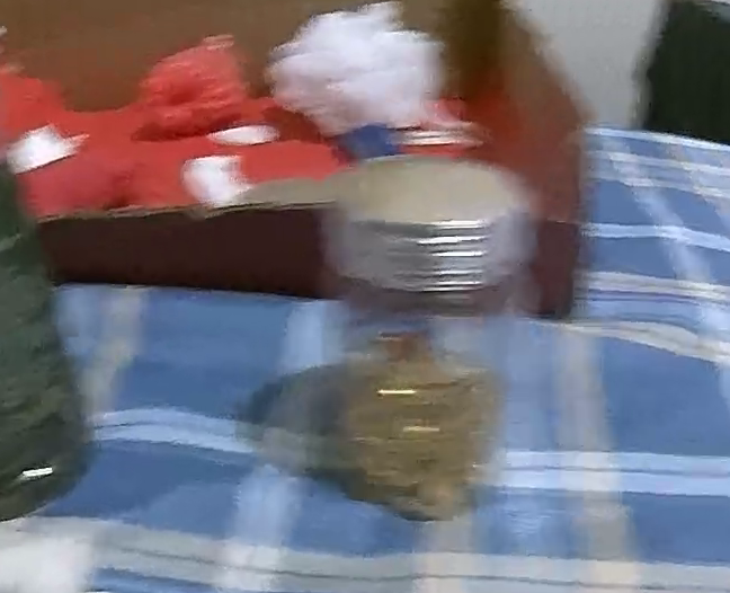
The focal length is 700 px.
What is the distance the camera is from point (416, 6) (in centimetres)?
42.7

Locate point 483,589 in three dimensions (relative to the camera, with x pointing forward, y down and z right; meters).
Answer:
(0.145, 0.064, 0.029)

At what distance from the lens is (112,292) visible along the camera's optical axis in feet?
0.78

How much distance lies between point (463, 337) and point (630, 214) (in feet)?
0.71

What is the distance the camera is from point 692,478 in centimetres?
17.5

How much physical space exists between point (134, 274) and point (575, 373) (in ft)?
0.50

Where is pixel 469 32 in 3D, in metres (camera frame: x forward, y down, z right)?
(0.432, -0.174, 0.073)

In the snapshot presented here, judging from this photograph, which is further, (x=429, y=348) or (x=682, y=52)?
(x=682, y=52)

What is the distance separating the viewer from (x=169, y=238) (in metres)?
0.23

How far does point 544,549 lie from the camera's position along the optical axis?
155mm

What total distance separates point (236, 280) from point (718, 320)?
0.18m

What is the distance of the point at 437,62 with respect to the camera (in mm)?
445

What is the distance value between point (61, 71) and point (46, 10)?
0.05 m

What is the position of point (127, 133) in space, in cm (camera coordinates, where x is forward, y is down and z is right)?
(42.3, -10.9, -14.7)

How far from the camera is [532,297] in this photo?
0.24 meters

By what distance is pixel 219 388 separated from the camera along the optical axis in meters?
0.21

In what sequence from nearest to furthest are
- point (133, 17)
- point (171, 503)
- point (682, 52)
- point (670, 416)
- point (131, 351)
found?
point (171, 503) → point (670, 416) → point (131, 351) → point (133, 17) → point (682, 52)

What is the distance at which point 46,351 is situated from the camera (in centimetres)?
15.9

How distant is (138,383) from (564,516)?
0.439 ft

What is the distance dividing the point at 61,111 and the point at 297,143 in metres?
0.20

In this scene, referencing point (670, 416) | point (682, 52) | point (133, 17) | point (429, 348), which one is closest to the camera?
point (429, 348)

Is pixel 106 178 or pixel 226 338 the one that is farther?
pixel 106 178

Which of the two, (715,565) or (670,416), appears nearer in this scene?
(715,565)
